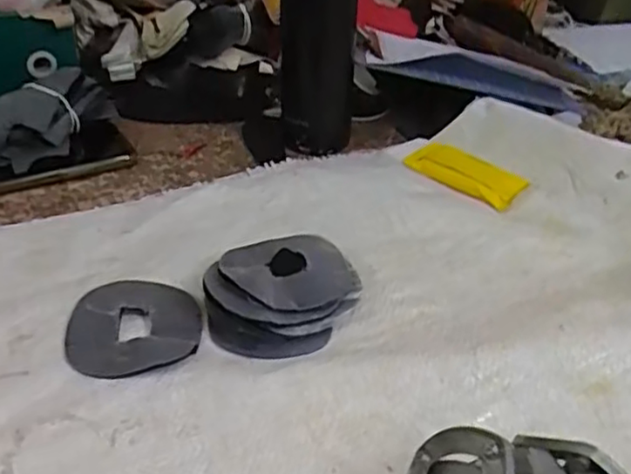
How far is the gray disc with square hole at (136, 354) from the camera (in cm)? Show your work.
Endpoints: (64, 344), (200, 310)
Actual span: about 8.5 cm
Span in pixels = sqrt((200 - 64)^2 + (344 - 310)^2) = 140 px
Focal length: about 670 px
Depth = focal length * actual span / span in pixels = 670 * 8.5 / 140 = 40.7 cm
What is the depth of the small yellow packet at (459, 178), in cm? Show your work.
Endpoints: (415, 150), (514, 198)
Actual span: about 9.4 cm
Span in pixels = sqrt((514 - 415)^2 + (198 - 150)^2) = 110 px
Depth = focal length * actual span / span in pixels = 670 * 9.4 / 110 = 57.3 cm
